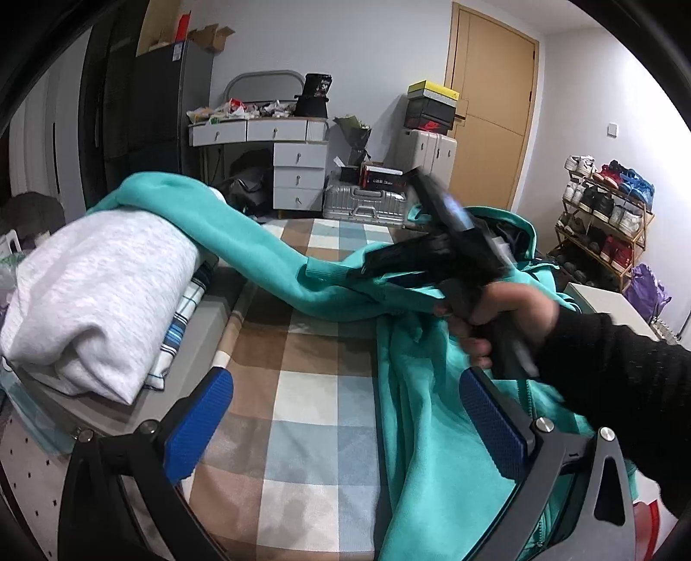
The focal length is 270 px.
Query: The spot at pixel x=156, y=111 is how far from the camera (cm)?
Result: ~102.0 centimeters
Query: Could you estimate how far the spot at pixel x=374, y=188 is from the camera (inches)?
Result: ~51.3 inches
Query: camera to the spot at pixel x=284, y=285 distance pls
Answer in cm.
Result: ~26.4 centimeters
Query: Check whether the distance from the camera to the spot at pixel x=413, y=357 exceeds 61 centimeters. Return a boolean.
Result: false
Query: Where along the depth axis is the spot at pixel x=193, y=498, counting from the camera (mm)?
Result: ~131 millimeters
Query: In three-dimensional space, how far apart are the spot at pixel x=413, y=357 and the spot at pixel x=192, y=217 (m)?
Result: ~0.252 meters
